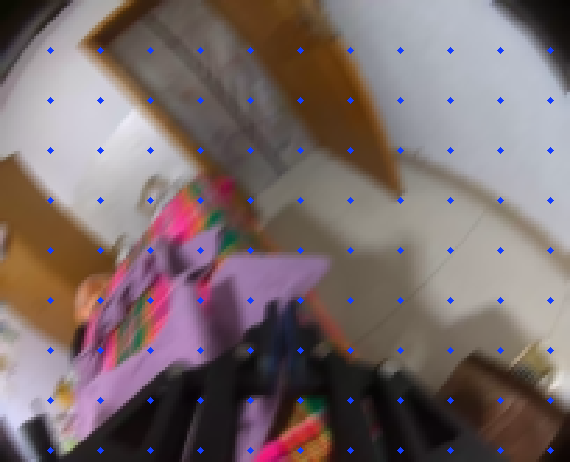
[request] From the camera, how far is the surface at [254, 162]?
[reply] Approx. 1.66 m
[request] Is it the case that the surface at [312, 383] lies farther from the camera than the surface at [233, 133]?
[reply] No
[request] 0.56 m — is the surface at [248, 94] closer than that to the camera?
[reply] No
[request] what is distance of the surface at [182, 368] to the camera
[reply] Approx. 0.06 m
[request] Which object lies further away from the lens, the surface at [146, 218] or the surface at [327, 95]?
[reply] The surface at [146, 218]
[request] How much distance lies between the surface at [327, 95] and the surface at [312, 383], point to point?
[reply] Approx. 1.15 m
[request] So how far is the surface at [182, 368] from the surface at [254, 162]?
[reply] Approx. 1.77 m
